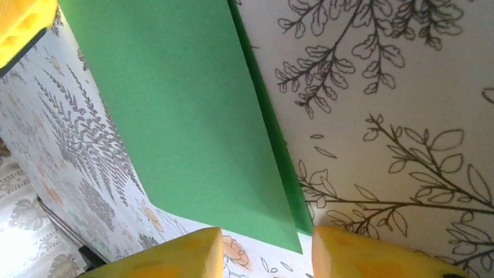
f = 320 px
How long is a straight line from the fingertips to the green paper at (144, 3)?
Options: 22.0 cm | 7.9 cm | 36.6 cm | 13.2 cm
7.9 cm

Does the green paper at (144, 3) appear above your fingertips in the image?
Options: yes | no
yes

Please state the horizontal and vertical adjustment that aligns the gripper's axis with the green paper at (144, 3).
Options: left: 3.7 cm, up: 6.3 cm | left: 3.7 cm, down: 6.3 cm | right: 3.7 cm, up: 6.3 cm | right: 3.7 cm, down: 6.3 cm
left: 3.7 cm, up: 6.3 cm

